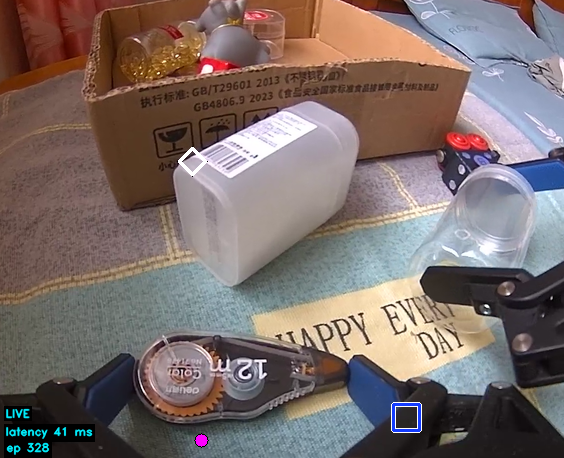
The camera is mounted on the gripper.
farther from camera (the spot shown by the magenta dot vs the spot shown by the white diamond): the spot shown by the white diamond
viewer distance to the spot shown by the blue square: 75 millimetres
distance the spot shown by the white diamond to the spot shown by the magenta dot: 112 millimetres
